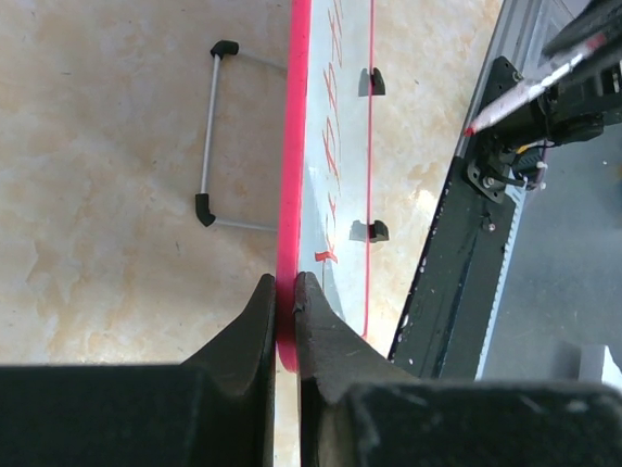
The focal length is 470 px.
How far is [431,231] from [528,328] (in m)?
0.19

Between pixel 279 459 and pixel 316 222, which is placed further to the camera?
pixel 316 222

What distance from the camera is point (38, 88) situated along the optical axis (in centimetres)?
30.4

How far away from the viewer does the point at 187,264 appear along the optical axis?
35.0 centimetres

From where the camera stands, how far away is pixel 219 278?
36.5cm

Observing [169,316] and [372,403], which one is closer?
[372,403]

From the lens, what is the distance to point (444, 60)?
1.855ft

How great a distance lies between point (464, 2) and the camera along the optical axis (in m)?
0.60

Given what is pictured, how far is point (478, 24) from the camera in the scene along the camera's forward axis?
616 millimetres

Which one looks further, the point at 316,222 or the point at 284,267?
the point at 316,222

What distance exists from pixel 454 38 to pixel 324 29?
1.531ft

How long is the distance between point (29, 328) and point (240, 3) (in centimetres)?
31.0

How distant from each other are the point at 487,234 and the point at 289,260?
474 mm

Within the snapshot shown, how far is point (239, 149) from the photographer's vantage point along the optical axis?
15.26 inches

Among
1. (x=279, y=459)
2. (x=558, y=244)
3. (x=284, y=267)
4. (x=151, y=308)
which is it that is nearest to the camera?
(x=279, y=459)

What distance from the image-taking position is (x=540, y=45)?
2.295 ft

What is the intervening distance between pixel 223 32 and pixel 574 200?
0.56 m

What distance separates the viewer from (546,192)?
0.65 meters

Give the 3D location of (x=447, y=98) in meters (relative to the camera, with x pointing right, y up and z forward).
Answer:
(0.161, 0.160, 0.560)

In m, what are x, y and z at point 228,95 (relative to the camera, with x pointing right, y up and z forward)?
(-0.070, 0.116, 0.388)

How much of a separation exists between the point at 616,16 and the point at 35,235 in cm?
34.1

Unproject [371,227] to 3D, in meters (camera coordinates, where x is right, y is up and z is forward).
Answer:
(0.053, 0.005, 0.415)

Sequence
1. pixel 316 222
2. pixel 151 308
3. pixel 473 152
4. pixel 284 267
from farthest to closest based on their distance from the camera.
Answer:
pixel 473 152 > pixel 151 308 > pixel 316 222 > pixel 284 267
